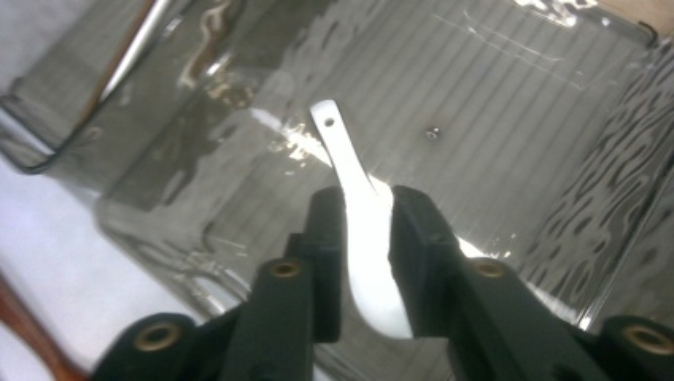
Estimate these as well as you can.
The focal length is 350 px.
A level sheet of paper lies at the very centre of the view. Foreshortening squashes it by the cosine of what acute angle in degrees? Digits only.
16
